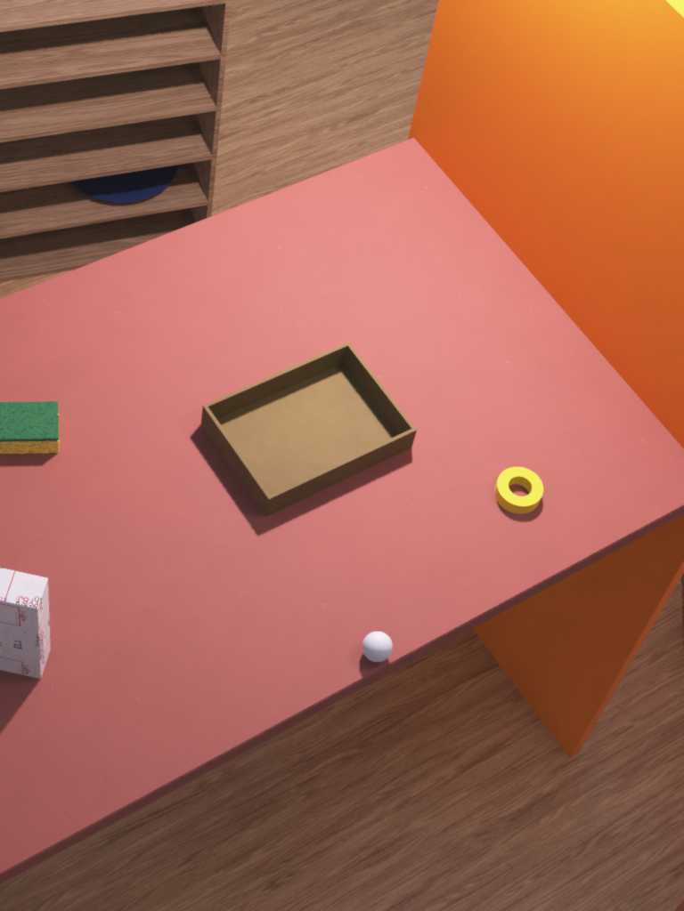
Quick check: how far is the tray near (307, 428) from the spot at (308, 360)? Answer in meters.
Answer: approximately 0.09 m
camera to the spot at (400, 218) distance pls
Answer in meters.
Answer: approximately 2.45 m
What depth does the camera see the tray near (307, 428) at? Answer in meters.
Answer: approximately 2.21 m
Estimate how far from the lens the spot at (308, 360) is. Answer in meters.
Answer: approximately 2.22 m
How far does the ball near (377, 646) lie from the point of view of this shot? Answer in meters.
Answer: approximately 2.00 m
Estimate the depth separation of the spot at (203, 23) relative to the spot at (288, 376). Answer in meters.
Answer: approximately 0.88 m
Determine whether the spot at (47, 631) is positioned farther from the camera than the spot at (484, 34). Yes or no?
Answer: no
